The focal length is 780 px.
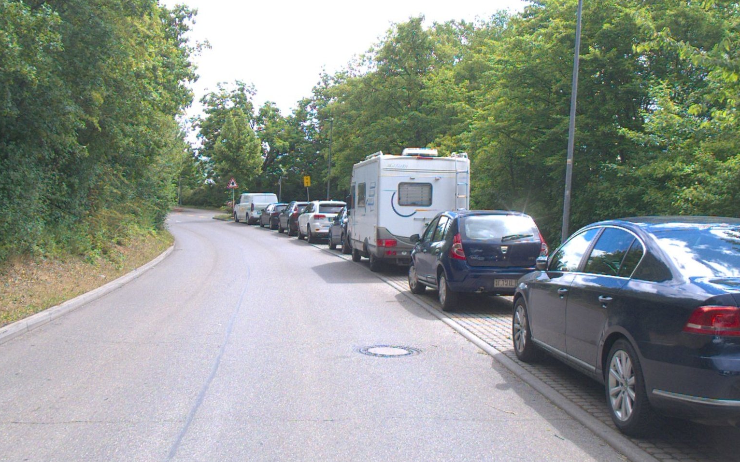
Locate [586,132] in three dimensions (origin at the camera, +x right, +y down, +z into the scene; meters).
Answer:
(5.14, -2.24, 18.61)

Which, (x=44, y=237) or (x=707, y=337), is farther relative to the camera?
(x=44, y=237)

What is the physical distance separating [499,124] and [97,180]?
34.3ft

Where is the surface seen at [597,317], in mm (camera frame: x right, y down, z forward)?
(1771, 639, 6140)

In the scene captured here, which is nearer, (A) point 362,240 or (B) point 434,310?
(B) point 434,310

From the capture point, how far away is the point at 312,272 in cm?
2006

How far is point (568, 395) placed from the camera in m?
6.62

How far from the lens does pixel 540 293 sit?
7639 millimetres

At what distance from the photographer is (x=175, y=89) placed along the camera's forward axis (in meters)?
22.8

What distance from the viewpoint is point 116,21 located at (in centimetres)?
1384

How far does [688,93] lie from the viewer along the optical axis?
61.2 feet

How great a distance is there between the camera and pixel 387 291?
612 inches

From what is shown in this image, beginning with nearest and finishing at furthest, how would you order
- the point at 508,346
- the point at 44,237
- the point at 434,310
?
the point at 508,346
the point at 434,310
the point at 44,237

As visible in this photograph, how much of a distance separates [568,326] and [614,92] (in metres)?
12.9

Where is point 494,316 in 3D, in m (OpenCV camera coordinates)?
(1.83, 1.20, 11.56)

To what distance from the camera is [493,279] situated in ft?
39.0

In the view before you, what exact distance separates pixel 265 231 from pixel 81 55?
32.3m

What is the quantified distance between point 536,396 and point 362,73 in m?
49.5

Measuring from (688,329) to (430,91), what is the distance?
37.1 meters

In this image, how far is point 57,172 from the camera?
57.1 ft

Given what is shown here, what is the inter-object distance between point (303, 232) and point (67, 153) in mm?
18896

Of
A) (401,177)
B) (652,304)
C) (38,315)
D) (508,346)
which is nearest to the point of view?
(652,304)

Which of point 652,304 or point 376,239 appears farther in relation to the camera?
point 376,239
